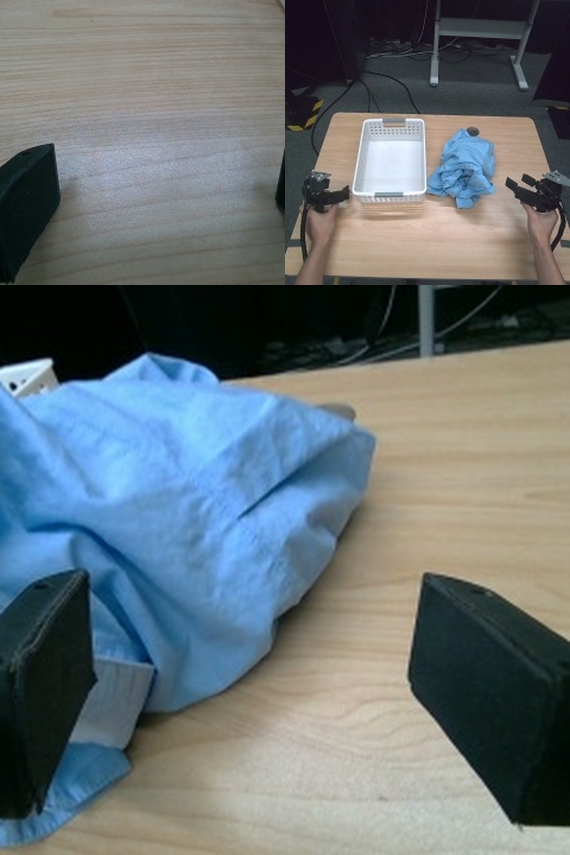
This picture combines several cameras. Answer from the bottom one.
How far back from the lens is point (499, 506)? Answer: approx. 27.6 centimetres
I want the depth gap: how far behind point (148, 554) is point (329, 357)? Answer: approx. 177.1 centimetres
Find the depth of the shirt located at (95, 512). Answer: approx. 17.7 centimetres
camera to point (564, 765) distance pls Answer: approx. 7.4 centimetres
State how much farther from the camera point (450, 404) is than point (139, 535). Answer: approx. 17.6 centimetres
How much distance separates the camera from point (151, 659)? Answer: approx. 20.6 centimetres
